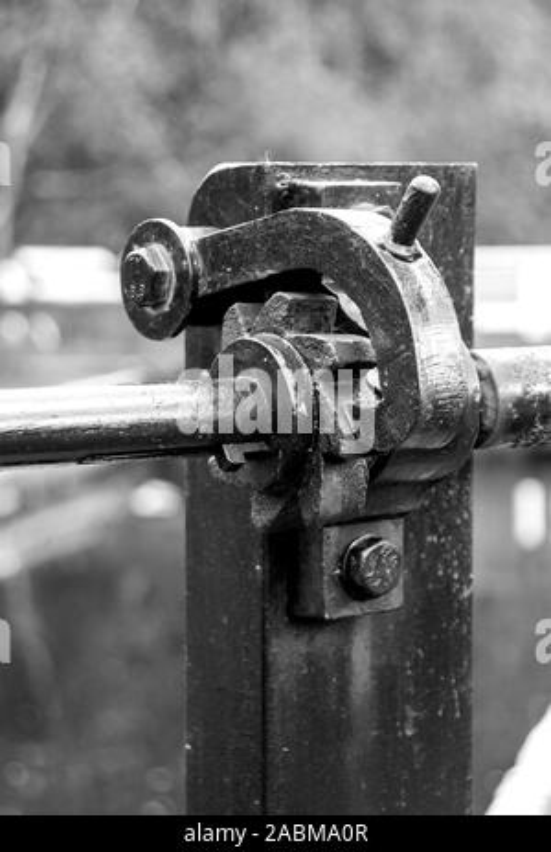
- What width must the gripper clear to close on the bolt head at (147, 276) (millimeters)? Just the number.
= 31
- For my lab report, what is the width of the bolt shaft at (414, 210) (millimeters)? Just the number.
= 14
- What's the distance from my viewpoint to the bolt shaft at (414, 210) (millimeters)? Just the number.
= 1053
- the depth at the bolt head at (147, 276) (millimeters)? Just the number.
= 1150
